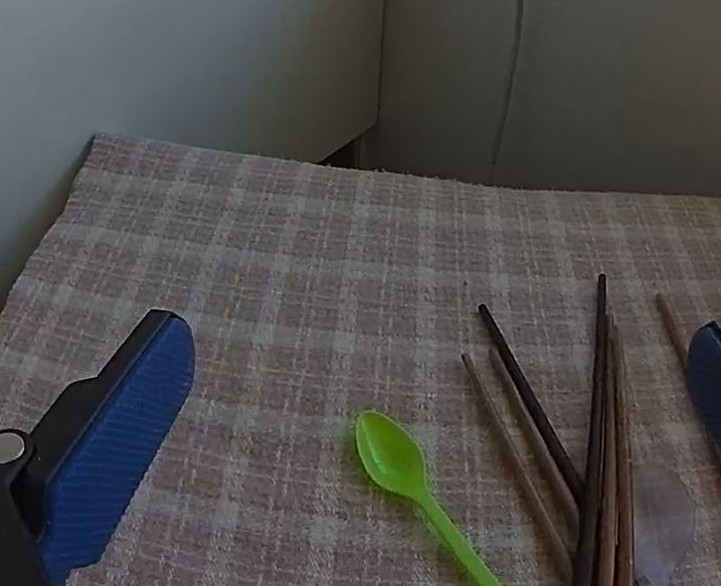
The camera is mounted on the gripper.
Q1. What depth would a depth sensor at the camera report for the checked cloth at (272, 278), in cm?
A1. 29.3 cm.

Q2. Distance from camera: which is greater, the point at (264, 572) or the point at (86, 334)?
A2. The point at (86, 334).

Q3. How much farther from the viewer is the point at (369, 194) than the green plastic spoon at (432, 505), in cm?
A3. 12.3 cm.

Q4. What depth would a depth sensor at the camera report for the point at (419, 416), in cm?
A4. 24.5 cm.

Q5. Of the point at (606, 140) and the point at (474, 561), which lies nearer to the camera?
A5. The point at (474, 561).

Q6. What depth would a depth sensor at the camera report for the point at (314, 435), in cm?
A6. 23.7 cm.

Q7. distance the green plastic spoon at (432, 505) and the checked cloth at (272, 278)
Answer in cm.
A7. 13.2 cm.

